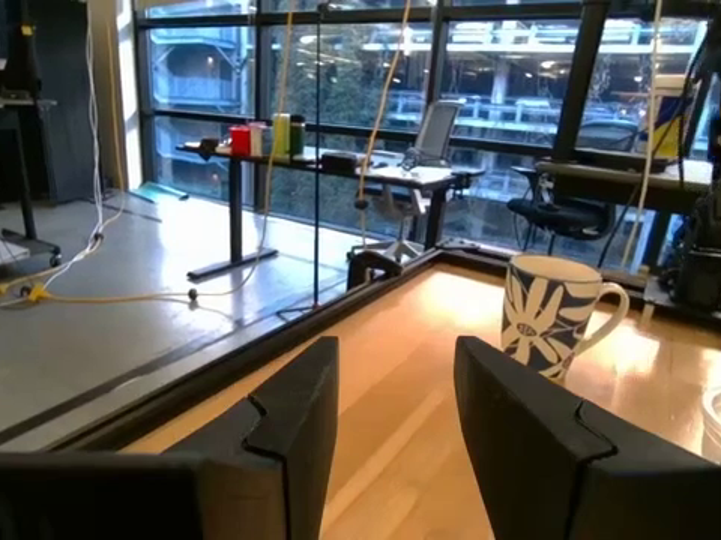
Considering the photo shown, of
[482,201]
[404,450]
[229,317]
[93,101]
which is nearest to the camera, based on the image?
[404,450]

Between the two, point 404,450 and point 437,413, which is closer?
point 404,450

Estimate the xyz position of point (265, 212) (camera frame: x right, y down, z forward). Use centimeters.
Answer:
(-71.7, -43.1, 361.7)

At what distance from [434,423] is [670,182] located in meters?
0.826

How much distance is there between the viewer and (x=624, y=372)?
522 millimetres

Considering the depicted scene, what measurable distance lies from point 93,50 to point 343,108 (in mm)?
2289

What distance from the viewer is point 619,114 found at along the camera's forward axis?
110.67 inches

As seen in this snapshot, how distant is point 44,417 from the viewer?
5.188ft

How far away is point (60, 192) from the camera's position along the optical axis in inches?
157.19

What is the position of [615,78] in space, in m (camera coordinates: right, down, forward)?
(1.429, -1.077, 2.789)

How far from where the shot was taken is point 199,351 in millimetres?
2091

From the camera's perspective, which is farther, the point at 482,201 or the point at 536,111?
the point at 482,201

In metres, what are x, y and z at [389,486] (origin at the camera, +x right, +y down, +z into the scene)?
(0.020, 0.152, 0.338)

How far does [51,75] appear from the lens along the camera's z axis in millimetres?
3756

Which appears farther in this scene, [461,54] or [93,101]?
[93,101]

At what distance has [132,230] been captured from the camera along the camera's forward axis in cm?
362.0

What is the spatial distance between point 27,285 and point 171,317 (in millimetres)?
890

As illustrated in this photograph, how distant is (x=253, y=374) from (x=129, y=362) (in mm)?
1741

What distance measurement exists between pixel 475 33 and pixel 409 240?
1381 mm

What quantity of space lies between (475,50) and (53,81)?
10.692 ft

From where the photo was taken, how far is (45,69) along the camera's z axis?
12.180 feet

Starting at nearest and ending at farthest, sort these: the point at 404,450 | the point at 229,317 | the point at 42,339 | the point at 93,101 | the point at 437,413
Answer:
the point at 404,450 < the point at 437,413 < the point at 42,339 < the point at 229,317 < the point at 93,101

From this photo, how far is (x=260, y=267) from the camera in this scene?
10.294ft
